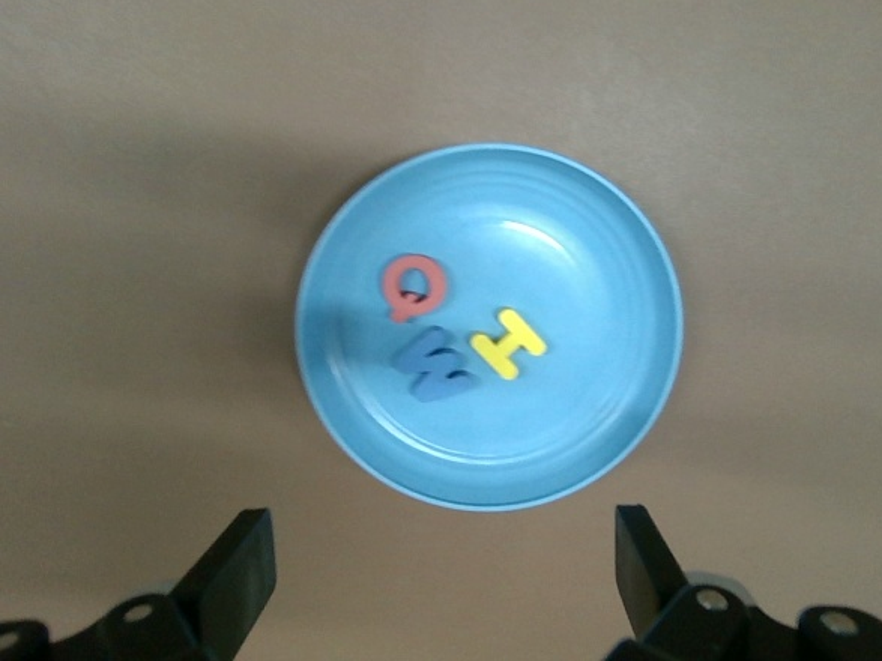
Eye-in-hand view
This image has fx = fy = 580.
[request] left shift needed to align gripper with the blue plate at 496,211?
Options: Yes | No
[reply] No
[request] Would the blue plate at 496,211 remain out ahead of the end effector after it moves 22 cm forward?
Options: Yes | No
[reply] No
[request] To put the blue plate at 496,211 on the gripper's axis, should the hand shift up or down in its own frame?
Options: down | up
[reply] up
